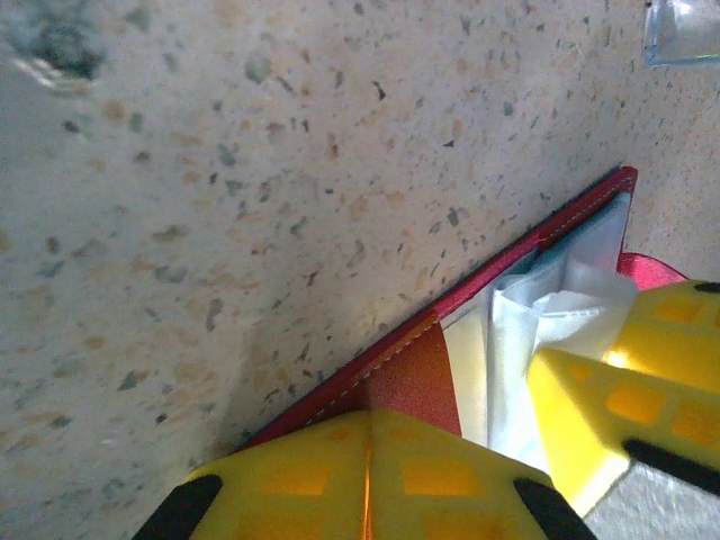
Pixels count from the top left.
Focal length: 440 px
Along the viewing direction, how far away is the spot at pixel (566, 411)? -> 10.4 centimeters.
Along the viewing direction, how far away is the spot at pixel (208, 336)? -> 6.4 centimeters.
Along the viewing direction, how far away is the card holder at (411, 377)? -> 10.0 centimeters.
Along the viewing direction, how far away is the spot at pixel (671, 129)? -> 17.2 centimeters.
